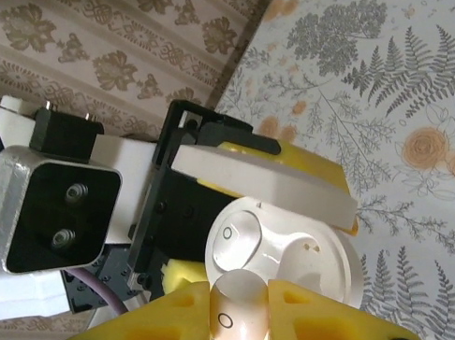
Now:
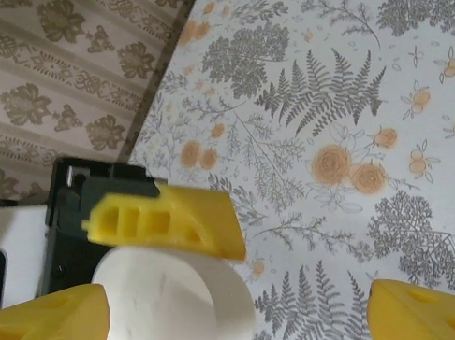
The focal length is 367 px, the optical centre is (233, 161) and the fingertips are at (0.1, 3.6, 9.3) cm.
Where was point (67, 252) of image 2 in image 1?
[169, 191]
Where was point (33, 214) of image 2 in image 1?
[141, 150]
